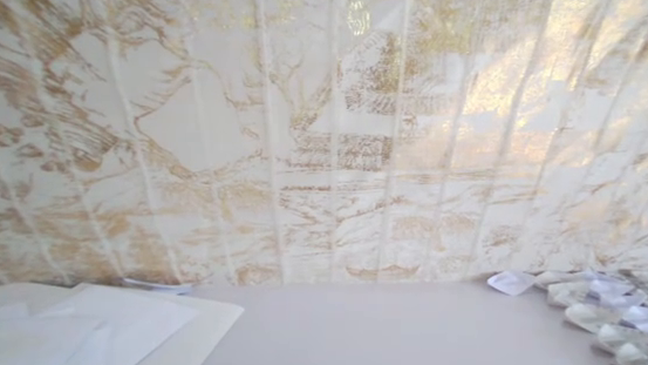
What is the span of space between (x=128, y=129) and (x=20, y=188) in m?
0.155

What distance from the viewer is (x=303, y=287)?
552mm

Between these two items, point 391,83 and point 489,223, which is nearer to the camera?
point 391,83

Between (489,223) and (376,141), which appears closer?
(376,141)

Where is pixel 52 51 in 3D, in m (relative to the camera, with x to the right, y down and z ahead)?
(-0.232, -0.155, 0.382)

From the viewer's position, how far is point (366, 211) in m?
0.459

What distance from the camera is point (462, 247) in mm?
500

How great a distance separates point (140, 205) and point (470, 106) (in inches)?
15.50

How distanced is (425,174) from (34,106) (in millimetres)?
395

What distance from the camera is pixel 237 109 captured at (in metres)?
0.391

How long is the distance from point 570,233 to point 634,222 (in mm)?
106

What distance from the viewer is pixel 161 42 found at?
363 millimetres

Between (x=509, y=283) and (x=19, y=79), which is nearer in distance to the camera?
(x=19, y=79)

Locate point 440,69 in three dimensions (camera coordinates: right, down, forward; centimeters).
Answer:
(11.7, -14.9, 34.7)

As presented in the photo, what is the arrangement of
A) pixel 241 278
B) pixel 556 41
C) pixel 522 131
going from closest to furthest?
pixel 556 41, pixel 522 131, pixel 241 278

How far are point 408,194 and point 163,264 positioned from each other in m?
0.335

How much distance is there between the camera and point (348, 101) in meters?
0.374

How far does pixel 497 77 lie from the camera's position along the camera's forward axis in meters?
0.346

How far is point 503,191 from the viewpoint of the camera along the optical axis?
0.441 metres

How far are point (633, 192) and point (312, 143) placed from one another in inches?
18.28

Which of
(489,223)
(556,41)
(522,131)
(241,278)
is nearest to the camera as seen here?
(556,41)

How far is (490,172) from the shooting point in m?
0.422

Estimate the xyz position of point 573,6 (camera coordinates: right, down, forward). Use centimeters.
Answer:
(23.6, -22.3, 30.2)
